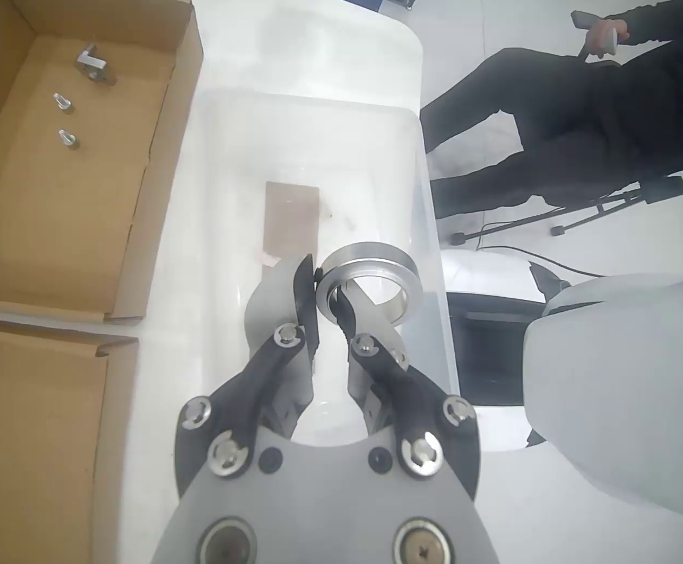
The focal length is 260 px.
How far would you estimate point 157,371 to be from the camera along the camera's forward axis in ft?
0.792

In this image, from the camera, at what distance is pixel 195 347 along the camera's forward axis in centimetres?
25.3

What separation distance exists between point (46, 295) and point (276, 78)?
347 millimetres

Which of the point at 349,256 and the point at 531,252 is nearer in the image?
the point at 349,256

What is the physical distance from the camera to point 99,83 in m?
0.251

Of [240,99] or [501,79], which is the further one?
[501,79]

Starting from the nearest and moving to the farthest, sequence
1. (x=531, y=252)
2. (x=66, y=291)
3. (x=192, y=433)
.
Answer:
(x=192, y=433)
(x=66, y=291)
(x=531, y=252)

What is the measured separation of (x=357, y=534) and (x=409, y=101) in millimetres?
448

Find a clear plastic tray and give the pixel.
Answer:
(412, 156)

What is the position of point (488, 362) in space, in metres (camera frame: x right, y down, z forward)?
(0.412, 0.226, 0.732)

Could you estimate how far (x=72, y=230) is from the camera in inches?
9.02

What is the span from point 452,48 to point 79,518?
2113mm

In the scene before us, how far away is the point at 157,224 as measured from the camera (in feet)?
0.803

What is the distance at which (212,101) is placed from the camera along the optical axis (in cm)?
28.8

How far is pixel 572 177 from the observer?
0.694m

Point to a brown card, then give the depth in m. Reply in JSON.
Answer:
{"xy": [291, 217], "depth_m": 0.294}

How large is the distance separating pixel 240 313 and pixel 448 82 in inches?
65.67

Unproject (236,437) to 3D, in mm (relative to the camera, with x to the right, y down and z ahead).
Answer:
(-26, 38, 61)

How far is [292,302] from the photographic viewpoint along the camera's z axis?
106 mm

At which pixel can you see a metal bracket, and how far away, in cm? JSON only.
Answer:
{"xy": [94, 65], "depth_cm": 22.9}

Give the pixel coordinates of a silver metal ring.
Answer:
[397,305]
